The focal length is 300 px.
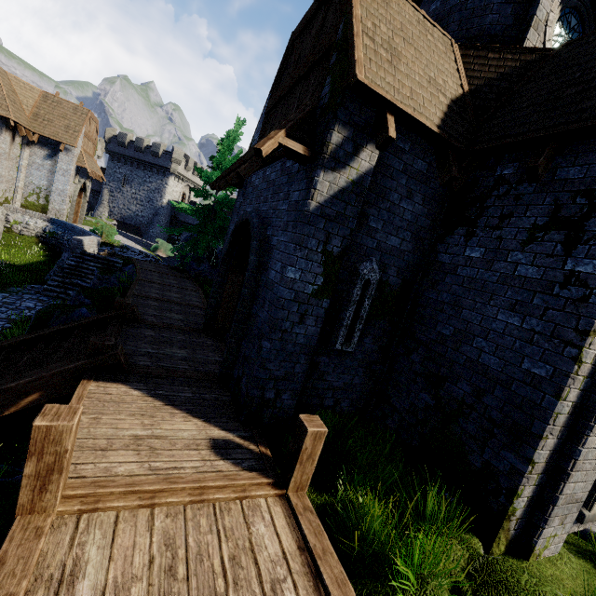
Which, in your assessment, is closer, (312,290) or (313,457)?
(313,457)

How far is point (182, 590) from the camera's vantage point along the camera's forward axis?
9.29 ft

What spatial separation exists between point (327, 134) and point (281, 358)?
381cm

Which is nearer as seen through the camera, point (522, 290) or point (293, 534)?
point (293, 534)

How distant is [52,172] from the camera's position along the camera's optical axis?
72.2ft

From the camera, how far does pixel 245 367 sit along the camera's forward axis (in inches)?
229

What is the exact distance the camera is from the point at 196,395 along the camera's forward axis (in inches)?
231

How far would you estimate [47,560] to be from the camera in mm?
2744

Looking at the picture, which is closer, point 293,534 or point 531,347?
point 293,534

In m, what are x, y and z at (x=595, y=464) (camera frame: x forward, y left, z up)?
(4.37, -4.36, -2.44)

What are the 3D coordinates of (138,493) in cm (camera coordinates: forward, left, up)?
(354, 190, -232)

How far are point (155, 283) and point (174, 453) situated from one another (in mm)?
11098

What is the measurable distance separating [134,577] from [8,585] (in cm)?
95

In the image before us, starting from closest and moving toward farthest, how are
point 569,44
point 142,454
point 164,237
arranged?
point 142,454, point 569,44, point 164,237

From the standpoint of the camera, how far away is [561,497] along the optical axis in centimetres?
418

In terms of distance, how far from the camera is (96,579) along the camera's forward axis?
8.91 feet

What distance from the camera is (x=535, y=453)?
13.2ft

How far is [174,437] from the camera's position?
4582 millimetres

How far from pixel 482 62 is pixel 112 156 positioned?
4926 centimetres

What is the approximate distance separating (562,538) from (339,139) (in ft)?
23.4

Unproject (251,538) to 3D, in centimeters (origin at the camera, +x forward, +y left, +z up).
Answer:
(355, 55, -287)

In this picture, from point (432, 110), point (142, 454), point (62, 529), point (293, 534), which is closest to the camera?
point (62, 529)

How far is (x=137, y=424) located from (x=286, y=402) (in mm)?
2488
